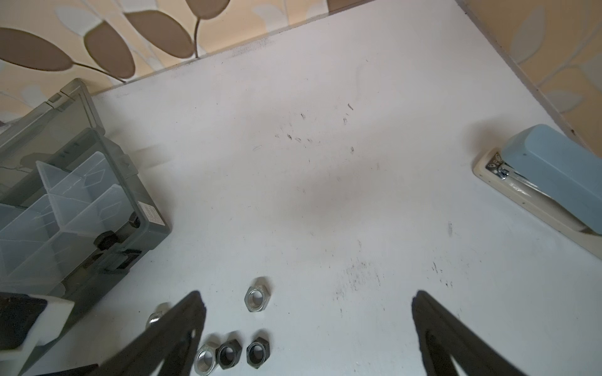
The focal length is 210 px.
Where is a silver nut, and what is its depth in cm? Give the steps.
Position in the image: (258, 294)
Endpoints: (244, 298), (269, 298)
Apparent size = 269 − 244 = 25 px
True size ≈ 2.8 cm
Depth = focal length × true size / apparent size = 210 × 2.8 / 25 = 23.5 cm
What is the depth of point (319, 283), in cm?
23.5
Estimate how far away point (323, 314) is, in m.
0.224
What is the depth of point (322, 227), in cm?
25.6
